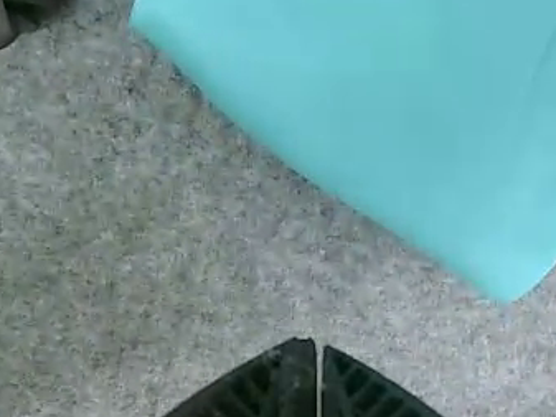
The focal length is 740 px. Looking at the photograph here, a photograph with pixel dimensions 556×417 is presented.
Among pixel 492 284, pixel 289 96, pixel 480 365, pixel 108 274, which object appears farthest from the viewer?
pixel 480 365

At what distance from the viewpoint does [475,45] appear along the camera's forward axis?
214 mm

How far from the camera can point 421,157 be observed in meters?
0.22

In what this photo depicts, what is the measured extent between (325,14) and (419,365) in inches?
5.77

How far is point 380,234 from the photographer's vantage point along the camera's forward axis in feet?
0.89

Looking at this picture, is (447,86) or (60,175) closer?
(447,86)

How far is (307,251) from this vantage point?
0.878 ft

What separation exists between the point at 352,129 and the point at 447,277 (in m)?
0.10

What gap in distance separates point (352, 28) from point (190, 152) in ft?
0.25

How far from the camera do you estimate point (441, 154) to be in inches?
8.54

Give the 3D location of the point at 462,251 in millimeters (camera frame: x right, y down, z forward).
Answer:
(57, 13, 225)

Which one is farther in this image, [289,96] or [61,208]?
[61,208]

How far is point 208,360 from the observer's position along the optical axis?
0.27 m

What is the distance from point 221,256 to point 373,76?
89 mm

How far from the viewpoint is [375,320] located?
0.914 feet

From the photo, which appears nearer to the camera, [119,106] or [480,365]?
[119,106]

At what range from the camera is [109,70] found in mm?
244

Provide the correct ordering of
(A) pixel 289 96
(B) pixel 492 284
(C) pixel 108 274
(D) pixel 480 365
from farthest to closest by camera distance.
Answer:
(D) pixel 480 365 → (C) pixel 108 274 → (B) pixel 492 284 → (A) pixel 289 96

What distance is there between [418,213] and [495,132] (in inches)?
1.33

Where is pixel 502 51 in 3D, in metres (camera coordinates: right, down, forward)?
(0.066, -0.046, 0.216)

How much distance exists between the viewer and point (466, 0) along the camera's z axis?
212mm

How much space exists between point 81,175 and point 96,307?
4.5 centimetres

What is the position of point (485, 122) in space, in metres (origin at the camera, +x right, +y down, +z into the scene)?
(0.062, -0.026, 0.218)
